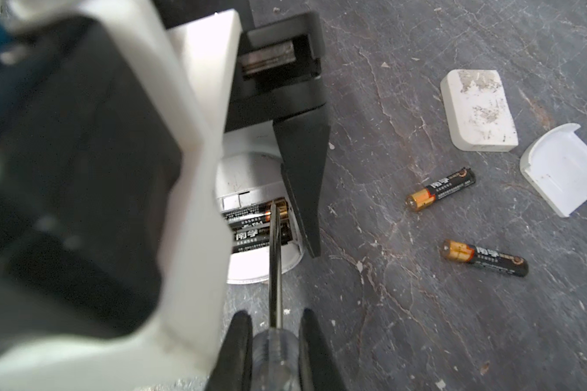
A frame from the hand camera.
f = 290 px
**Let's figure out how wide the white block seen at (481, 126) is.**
4.0 centimetres

